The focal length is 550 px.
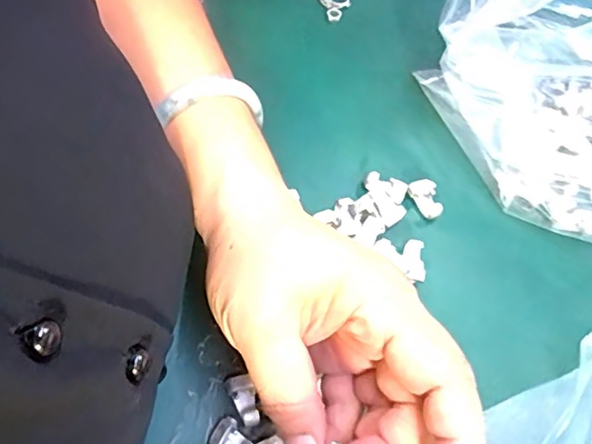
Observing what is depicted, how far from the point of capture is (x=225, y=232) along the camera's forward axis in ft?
0.72

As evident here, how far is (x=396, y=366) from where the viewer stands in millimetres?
197

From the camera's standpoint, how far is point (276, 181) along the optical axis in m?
0.24

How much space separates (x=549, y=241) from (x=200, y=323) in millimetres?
203

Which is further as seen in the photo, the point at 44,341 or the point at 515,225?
the point at 515,225

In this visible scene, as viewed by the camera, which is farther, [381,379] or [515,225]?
[515,225]

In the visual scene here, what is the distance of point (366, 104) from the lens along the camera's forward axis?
14.59 inches

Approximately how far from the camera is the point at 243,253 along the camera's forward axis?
8.39 inches

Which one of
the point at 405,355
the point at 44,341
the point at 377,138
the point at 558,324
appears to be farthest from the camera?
the point at 377,138

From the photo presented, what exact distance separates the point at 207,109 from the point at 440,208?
0.15 meters

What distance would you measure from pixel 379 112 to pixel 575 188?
12.0cm

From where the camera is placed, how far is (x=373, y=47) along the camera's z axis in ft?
1.29

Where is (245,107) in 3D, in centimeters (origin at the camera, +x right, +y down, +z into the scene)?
(-2.6, -5.5, 26.4)

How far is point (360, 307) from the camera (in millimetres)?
200

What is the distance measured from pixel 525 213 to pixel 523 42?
9.6 cm

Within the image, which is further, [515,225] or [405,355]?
[515,225]

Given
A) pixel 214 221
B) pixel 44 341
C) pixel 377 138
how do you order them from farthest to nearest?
pixel 377 138
pixel 214 221
pixel 44 341

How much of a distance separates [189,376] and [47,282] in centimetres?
14.3

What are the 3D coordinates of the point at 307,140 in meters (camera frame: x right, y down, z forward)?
(0.005, -0.052, 0.357)

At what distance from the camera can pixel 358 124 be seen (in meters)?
0.36

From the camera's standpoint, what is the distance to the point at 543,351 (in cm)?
31.5

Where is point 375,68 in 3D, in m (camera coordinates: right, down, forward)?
(0.050, -0.104, 0.386)

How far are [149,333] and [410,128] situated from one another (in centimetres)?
23.6
